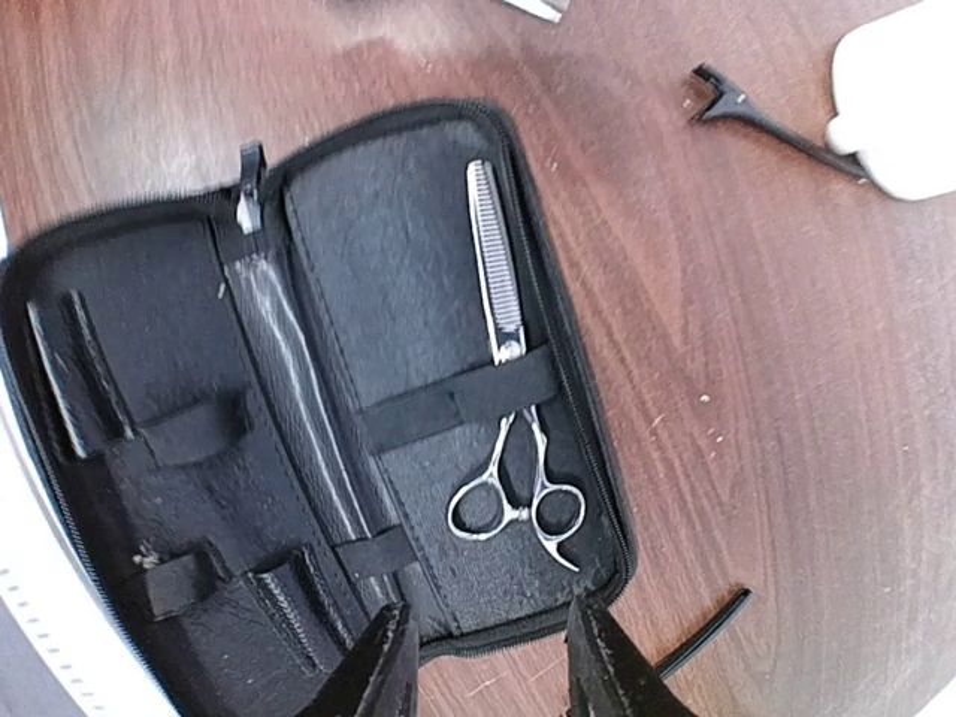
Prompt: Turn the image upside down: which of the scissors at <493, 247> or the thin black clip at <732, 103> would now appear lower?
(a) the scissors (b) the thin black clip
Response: b

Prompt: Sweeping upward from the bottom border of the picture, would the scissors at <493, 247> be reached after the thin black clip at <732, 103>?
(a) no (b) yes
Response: a

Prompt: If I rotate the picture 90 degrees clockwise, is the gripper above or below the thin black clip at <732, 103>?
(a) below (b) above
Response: b

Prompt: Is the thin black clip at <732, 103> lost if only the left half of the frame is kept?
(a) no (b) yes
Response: b

